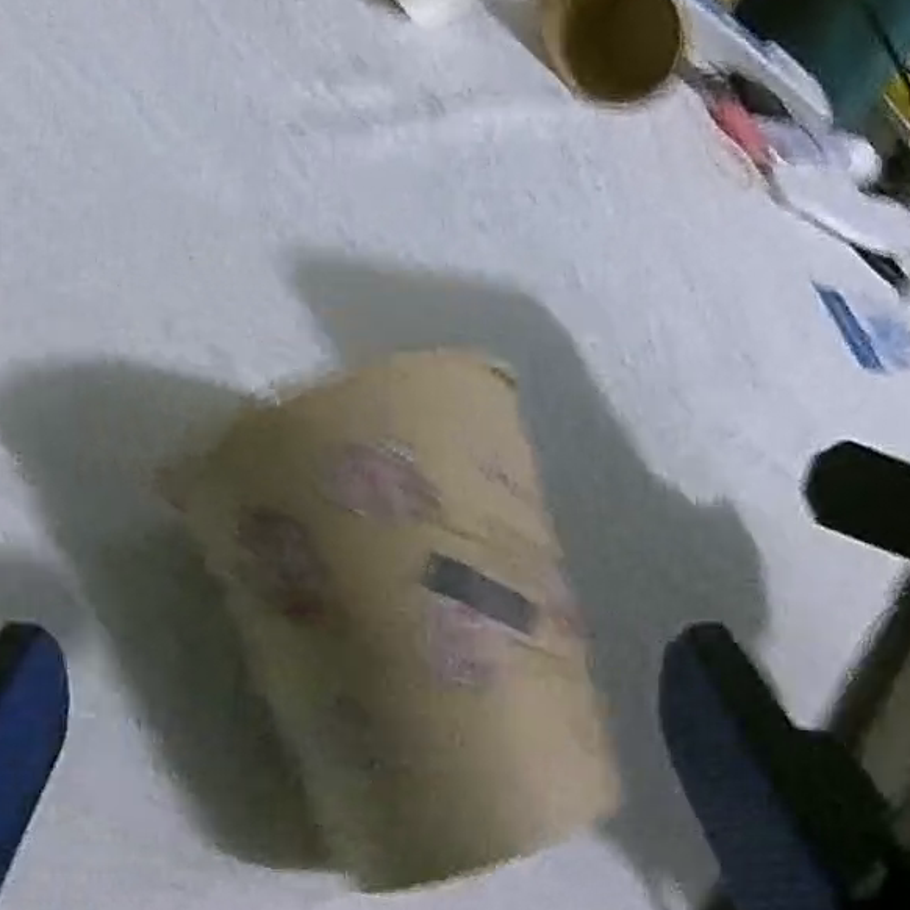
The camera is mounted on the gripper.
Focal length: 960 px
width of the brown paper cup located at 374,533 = 5.7 cm
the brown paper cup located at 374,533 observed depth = 15.1 cm
